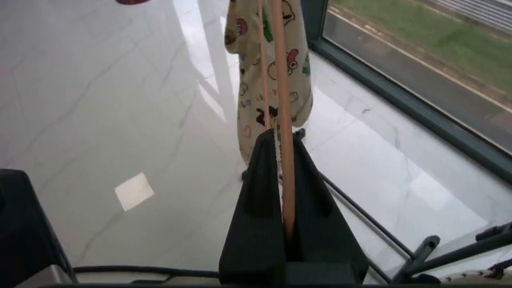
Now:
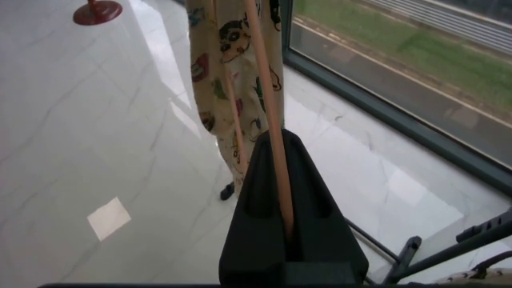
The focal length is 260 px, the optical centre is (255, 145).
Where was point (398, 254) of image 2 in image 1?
[413, 250]
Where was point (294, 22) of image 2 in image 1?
[329, 11]
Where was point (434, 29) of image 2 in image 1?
[481, 24]
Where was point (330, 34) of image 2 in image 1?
[366, 25]
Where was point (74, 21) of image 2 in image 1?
[115, 0]
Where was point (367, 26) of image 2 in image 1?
[407, 19]
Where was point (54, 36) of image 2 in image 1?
[96, 13]
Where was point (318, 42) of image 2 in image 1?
[352, 33]
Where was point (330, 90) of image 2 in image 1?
[360, 82]
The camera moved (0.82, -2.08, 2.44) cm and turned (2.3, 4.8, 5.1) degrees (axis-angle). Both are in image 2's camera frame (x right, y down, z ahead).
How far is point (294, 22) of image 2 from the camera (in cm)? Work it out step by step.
In image 1: (329, 11)
Lens distortion: small
Corrected for the turn = (329, 11) rotated by (-2.3, -4.8, -5.1) degrees = (294, 21)
Shift in y = 21 - 22 = -1 px, too small to triangulate
Estimated depth ≈ 161.2 cm
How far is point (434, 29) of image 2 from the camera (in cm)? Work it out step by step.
In image 1: (481, 24)
Lens distortion: small
Corrected for the turn = (481, 24) rotated by (-2.3, -4.8, -5.1) degrees = (432, 27)
Shift in x = 432 - 434 = -2 px, too small to triangulate
Estimated depth ≈ 106.8 cm
